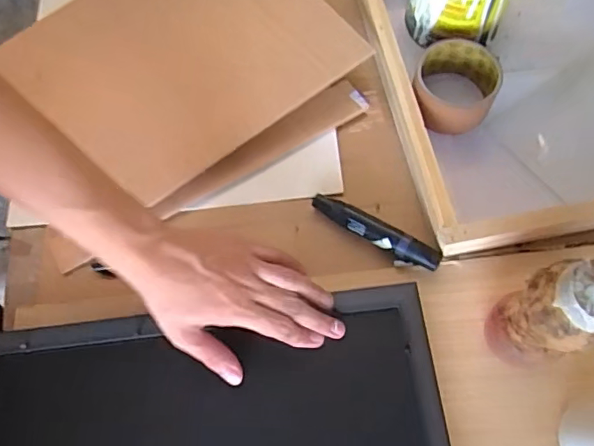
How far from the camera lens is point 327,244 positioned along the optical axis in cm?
50.4

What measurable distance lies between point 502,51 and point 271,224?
1.072 feet

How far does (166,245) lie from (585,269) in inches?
11.58

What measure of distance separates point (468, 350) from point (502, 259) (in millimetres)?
91

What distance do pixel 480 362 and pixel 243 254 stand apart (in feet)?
0.743

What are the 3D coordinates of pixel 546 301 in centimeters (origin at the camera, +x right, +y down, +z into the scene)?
(16.0, 5.0, 33.0)

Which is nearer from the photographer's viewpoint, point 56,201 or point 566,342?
point 566,342

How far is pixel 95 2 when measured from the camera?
0.609m

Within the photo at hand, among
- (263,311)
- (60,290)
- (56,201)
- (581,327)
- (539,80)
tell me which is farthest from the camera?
(539,80)

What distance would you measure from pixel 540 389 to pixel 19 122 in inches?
17.92

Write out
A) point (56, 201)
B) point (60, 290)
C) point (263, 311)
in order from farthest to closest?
point (60, 290)
point (263, 311)
point (56, 201)

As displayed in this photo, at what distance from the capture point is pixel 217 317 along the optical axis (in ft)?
1.332

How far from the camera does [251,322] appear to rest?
16.09 inches

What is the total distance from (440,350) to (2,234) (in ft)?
4.337

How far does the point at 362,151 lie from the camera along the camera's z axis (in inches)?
21.45

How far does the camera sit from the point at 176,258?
1.335 feet

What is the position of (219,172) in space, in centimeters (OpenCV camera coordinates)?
(-8.0, -5.2, 52.6)

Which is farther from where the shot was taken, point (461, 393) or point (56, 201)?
point (461, 393)

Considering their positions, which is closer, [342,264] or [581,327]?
[581,327]

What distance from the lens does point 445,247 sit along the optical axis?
0.463 metres

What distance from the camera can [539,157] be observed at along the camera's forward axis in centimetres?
53.5

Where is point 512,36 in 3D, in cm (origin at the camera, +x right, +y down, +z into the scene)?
(24.1, -20.9, 57.8)

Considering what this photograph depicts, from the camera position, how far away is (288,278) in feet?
1.402
